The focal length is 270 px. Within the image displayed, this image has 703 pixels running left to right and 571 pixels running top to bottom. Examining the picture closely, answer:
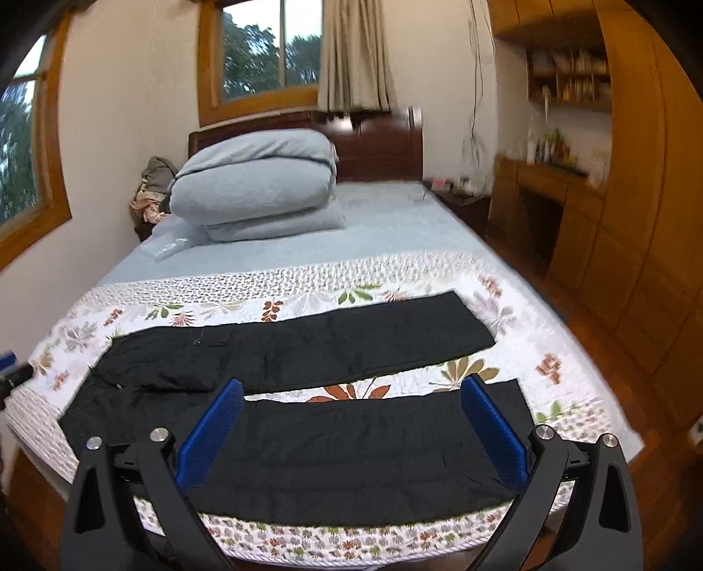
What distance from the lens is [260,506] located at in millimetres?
275

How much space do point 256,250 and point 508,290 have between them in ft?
3.042

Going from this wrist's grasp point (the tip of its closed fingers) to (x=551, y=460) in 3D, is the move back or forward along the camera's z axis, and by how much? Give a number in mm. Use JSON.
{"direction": "back", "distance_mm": 77}

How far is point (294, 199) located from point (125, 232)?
67.91 inches

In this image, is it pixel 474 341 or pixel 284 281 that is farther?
pixel 284 281

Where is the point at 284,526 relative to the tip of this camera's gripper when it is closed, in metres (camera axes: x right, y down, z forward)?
(-0.086, 0.261, 0.123)

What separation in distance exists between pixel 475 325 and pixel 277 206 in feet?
2.870

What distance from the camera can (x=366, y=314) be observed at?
0.634 meters

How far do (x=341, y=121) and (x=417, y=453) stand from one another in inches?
84.76

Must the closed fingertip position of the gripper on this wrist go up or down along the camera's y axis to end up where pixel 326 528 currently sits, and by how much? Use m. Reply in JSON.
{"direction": "down", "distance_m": 0.258}

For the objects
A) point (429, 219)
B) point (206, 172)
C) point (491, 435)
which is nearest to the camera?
point (491, 435)

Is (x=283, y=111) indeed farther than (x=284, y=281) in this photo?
Yes

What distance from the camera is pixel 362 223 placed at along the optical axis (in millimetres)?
1175

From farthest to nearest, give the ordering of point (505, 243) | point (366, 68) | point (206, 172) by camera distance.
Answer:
point (505, 243) → point (366, 68) → point (206, 172)

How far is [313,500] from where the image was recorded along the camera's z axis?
0.943 feet

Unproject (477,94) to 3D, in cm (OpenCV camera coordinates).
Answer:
(111.5, -179.2, 164.4)

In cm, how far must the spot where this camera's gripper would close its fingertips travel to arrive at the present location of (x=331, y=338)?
44.5

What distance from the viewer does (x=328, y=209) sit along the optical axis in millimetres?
1119

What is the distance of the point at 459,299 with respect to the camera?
2.144 feet

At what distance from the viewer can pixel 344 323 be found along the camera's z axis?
611 mm

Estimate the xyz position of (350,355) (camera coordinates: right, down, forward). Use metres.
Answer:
(0.001, 0.110, 0.526)

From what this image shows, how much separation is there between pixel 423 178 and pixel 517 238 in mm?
960

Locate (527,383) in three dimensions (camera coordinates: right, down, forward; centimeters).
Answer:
(33.8, 16.1, 41.6)

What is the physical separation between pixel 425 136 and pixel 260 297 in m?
1.927

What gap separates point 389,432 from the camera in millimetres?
377

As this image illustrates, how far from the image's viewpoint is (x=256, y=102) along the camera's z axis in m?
1.662

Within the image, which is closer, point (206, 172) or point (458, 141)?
point (206, 172)
